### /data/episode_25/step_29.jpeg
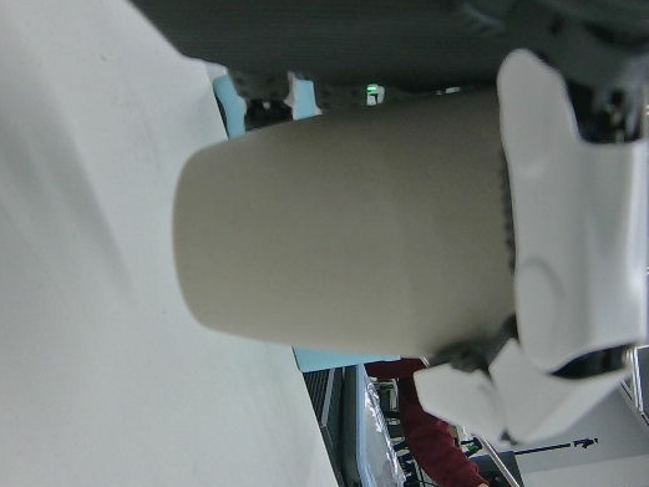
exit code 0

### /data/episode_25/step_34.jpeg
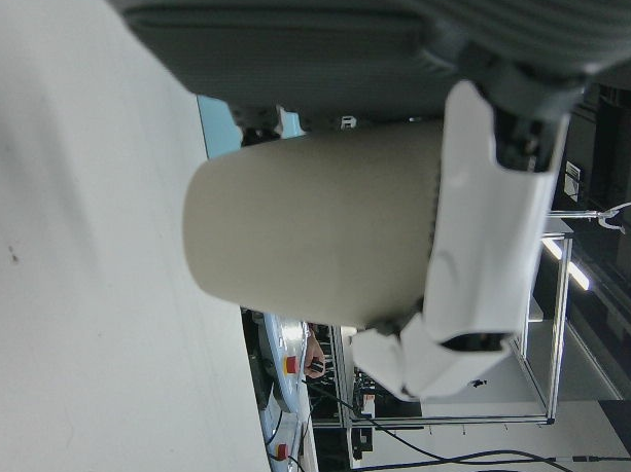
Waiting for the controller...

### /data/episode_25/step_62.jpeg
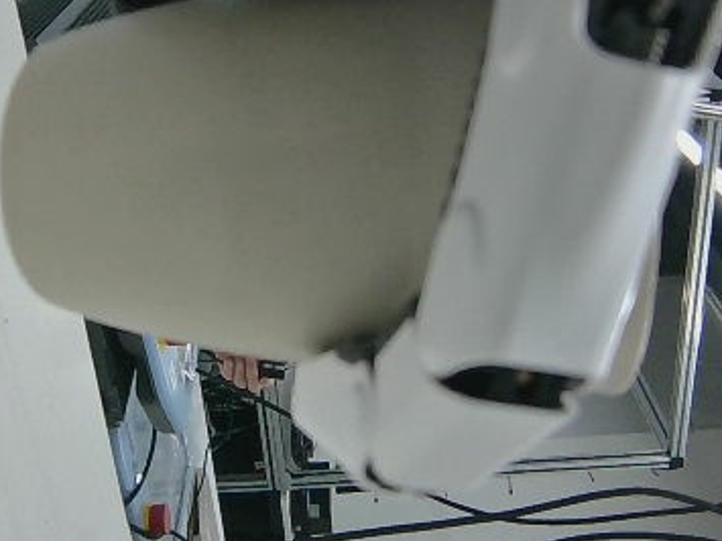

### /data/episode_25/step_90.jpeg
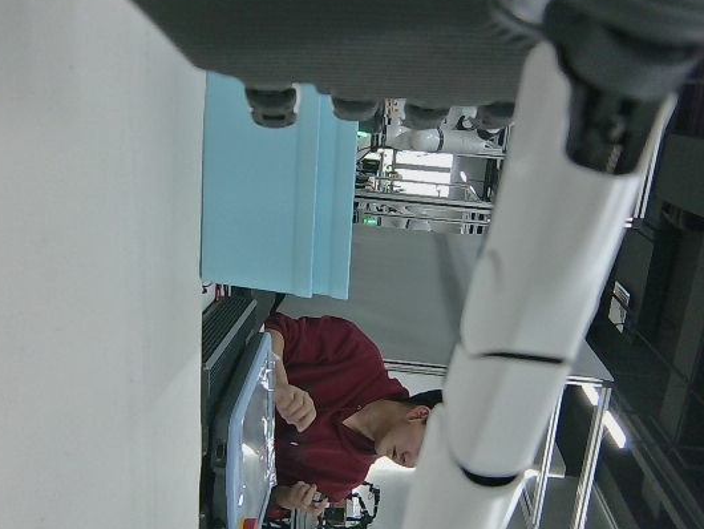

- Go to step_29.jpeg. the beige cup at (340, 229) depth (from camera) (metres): 0.113
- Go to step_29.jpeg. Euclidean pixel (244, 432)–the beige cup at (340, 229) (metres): 0.347
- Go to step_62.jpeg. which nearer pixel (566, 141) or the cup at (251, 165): pixel (566, 141)
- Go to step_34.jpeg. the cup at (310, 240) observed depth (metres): 0.116
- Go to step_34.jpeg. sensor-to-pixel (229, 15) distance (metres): 0.073
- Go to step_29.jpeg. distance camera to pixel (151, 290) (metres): 0.334
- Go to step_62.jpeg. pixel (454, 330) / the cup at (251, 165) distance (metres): 0.036
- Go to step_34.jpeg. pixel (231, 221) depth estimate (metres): 0.128
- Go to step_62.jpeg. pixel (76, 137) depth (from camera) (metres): 0.125
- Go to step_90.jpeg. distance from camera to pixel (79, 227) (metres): 0.347
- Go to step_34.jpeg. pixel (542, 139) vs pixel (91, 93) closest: pixel (542, 139)
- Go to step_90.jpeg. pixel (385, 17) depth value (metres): 0.090
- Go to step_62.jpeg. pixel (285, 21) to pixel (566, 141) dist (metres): 0.051
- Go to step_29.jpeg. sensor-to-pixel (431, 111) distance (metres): 0.111
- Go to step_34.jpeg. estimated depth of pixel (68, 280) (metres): 0.292
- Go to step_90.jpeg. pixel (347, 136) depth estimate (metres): 0.550
